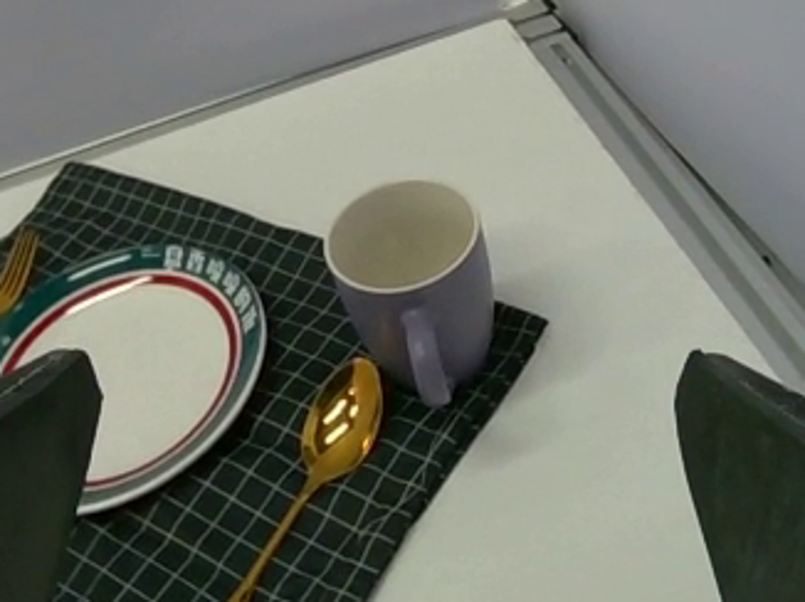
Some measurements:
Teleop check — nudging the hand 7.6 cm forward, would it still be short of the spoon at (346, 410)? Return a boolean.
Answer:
true
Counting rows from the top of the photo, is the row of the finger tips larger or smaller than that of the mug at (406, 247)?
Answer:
larger
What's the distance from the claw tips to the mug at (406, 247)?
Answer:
0.390 m
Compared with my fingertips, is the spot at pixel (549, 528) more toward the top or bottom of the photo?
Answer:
bottom
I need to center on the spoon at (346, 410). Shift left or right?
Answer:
left
